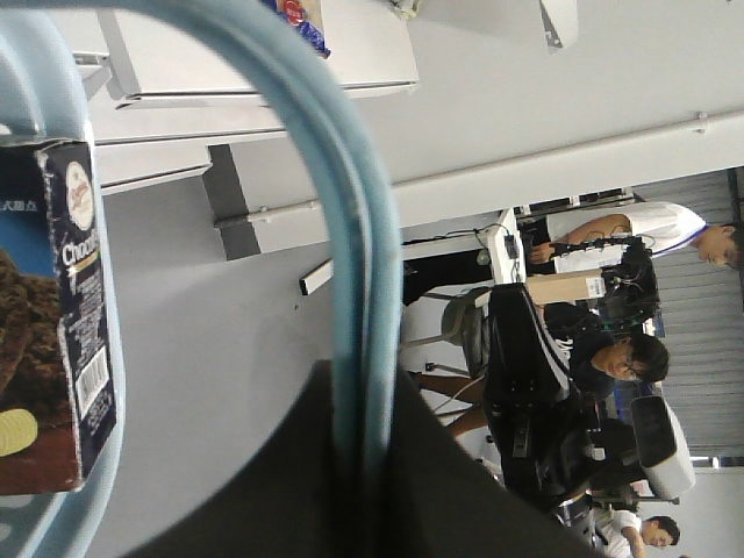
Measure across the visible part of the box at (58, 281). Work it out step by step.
Physical size ~ 13.3 cm
Edges: (58, 141), (58, 491)
Size in the image = 491 - 141 = 350 px
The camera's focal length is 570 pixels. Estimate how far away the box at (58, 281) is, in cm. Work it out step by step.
Distance = focal length * physical size / size in the image = 570 * 13.3 / 350 = 21.7 cm
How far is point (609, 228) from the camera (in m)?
2.231
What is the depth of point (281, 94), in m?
0.083
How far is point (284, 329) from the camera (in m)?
1.930
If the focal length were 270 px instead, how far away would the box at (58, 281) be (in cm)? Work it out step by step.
Distance = focal length * physical size / size in the image = 270 * 13.3 / 350 = 10.3 cm
